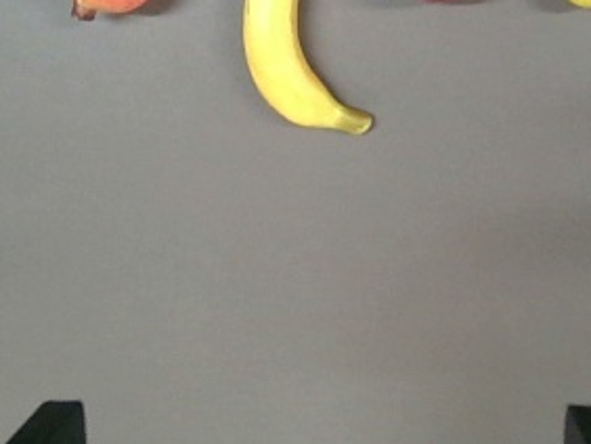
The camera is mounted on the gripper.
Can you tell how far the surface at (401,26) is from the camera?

Roughly 22.4 in.

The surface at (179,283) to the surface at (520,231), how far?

Roughly 10.4 in.

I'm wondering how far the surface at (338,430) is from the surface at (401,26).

Roughly 12.6 in.

